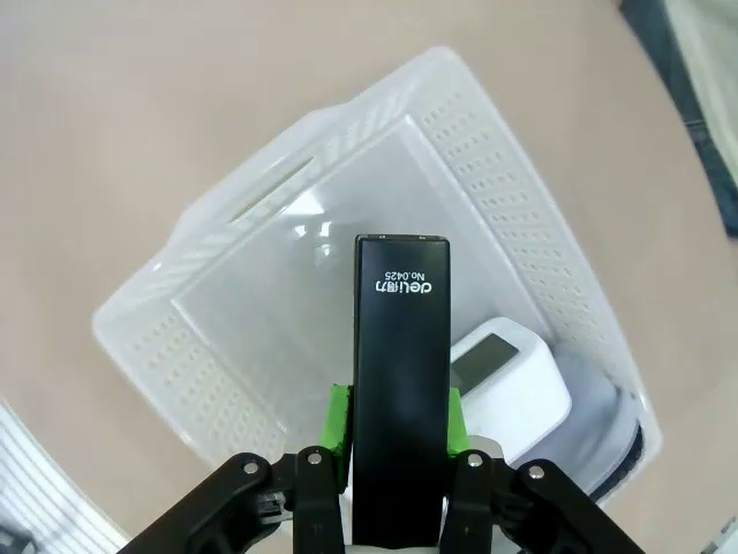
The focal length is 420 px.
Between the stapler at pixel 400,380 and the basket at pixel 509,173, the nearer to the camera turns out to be the stapler.
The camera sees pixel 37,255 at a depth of 22 centimetres.
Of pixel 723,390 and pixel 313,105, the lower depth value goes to pixel 313,105.
